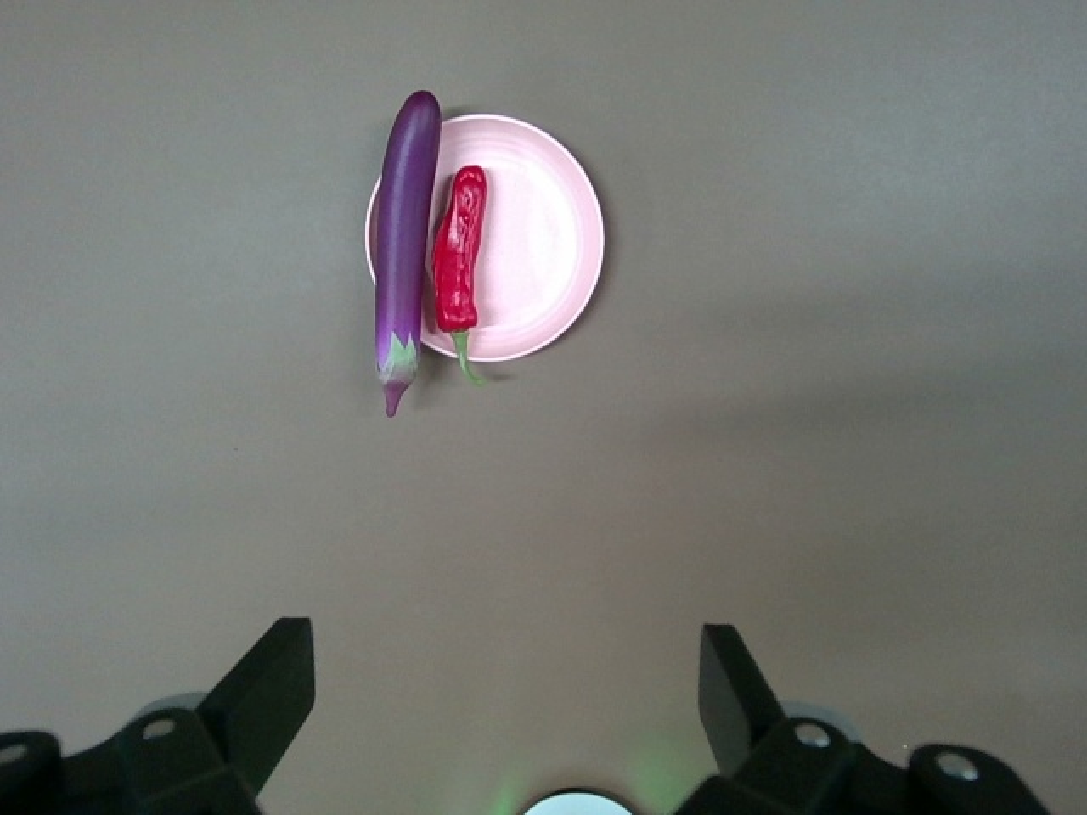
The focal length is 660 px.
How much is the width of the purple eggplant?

Around 3.9cm.

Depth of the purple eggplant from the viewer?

Around 49.1cm.

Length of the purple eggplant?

Around 24.4cm.

